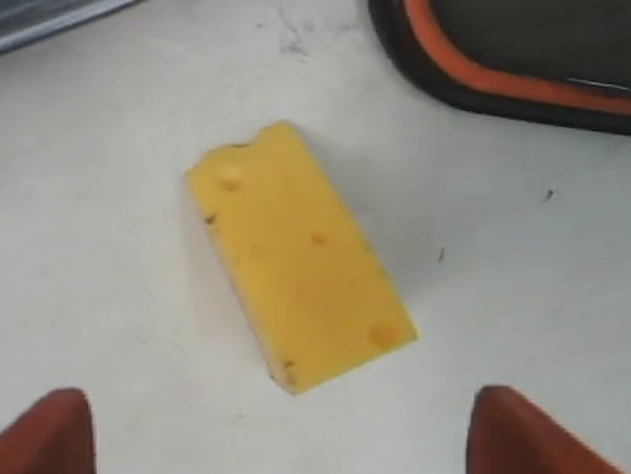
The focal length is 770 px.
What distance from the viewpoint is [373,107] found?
0.725ft

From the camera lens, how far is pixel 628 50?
0.784ft

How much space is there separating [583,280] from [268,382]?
11.0cm

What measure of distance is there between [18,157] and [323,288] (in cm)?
8.4

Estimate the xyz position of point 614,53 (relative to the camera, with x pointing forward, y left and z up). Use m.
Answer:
(0.238, -0.089, 0.055)

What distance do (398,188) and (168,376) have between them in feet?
0.284

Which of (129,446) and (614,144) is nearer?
(129,446)

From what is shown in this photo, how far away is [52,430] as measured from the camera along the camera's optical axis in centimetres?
9.7

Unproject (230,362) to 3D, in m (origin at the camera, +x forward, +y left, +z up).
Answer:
(0.225, 0.025, -0.037)

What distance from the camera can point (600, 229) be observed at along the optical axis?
256 millimetres

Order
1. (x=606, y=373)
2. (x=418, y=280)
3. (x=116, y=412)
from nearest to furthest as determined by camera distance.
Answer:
(x=116, y=412)
(x=418, y=280)
(x=606, y=373)

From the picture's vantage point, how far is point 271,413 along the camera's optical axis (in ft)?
0.765

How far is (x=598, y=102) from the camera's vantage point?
0.232 meters

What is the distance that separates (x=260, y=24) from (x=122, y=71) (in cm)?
3.9

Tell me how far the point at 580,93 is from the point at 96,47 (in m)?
0.137

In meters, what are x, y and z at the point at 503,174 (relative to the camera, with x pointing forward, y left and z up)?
(0.240, -0.057, 0.019)

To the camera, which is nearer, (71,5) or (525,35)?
(71,5)

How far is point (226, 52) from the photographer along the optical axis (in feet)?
0.668

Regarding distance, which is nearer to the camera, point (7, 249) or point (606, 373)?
point (7, 249)

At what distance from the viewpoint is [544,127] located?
0.790ft

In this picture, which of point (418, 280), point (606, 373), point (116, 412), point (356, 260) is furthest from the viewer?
point (606, 373)

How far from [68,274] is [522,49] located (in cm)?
14.3

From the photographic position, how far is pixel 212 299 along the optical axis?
8.59 inches
